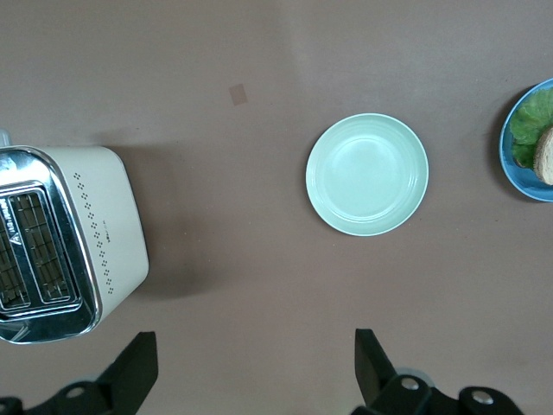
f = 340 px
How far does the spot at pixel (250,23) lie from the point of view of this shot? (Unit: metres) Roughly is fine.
0.53 meters
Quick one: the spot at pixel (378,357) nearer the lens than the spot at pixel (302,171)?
yes
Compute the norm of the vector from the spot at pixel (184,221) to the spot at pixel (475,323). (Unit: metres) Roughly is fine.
0.57 meters
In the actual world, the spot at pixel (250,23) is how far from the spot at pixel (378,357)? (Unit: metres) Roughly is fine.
0.54 meters
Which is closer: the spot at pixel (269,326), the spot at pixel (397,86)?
the spot at pixel (397,86)
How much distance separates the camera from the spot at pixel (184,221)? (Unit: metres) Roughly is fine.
0.59 meters
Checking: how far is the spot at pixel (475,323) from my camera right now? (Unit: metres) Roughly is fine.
0.62 meters
